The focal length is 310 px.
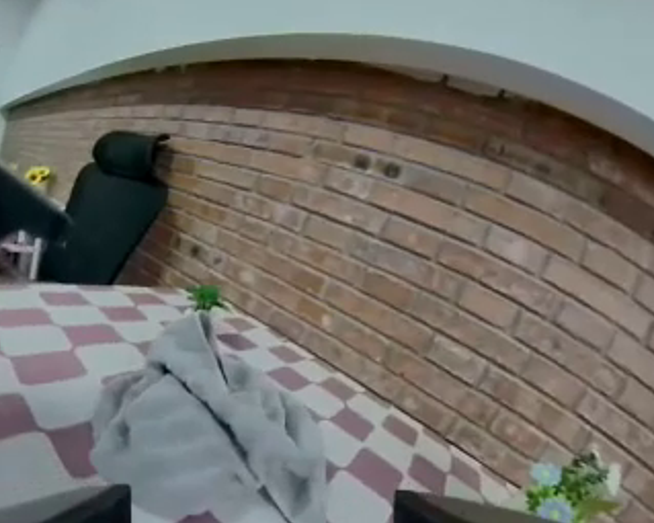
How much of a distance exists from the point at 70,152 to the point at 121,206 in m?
1.004

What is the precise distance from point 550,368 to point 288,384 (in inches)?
19.33

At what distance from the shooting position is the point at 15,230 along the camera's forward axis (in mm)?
157

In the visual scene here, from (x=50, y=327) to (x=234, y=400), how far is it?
1.071 feet

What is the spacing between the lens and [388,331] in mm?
641

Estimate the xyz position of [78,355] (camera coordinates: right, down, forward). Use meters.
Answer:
(-0.314, 0.105, 0.302)

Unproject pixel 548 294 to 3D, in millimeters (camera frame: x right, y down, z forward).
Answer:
(415, 40, 541)

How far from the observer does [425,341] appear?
2.003 feet

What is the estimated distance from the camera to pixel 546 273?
54.9cm

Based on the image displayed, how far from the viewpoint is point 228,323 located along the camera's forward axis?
654 mm

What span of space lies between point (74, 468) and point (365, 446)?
38.4 centimetres

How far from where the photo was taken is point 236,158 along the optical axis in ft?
2.843

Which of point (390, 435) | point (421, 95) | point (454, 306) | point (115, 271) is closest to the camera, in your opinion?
point (390, 435)

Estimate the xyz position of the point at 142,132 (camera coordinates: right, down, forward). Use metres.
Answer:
(-0.686, -0.544, 1.088)

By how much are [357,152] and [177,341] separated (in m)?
0.598

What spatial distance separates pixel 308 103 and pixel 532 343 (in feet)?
2.418

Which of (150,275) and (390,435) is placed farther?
(150,275)

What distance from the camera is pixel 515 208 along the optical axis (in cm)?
58.8

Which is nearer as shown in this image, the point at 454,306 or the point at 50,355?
the point at 50,355

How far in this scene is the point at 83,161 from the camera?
129.7 centimetres

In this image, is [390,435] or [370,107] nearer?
[390,435]

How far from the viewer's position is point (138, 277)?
0.988 meters

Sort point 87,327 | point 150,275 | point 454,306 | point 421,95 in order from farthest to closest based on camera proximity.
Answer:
point 150,275 > point 421,95 > point 454,306 > point 87,327
